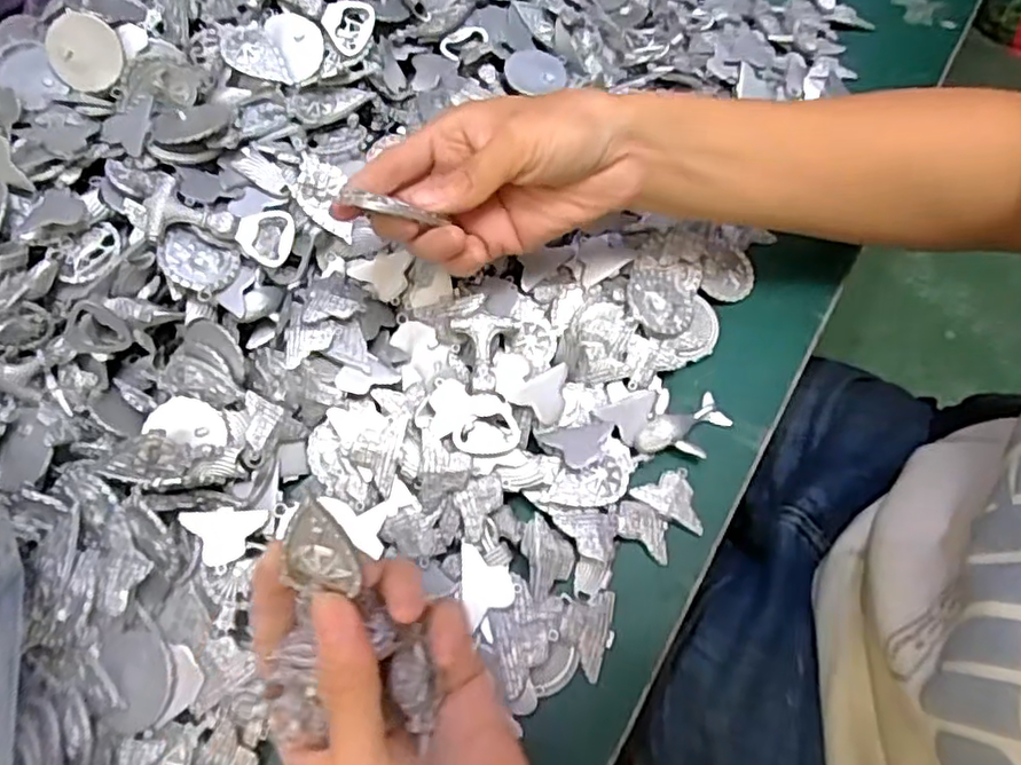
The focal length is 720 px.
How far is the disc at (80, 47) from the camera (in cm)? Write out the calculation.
Endpoints: (84, 11), (84, 94)
Real span ~ 4.2 cm
Span in pixels = 94 - 11 = 83 px
Distance from the camera = focal length * real span / span in pixels = 720 * 4.2 / 83 = 36.4 cm
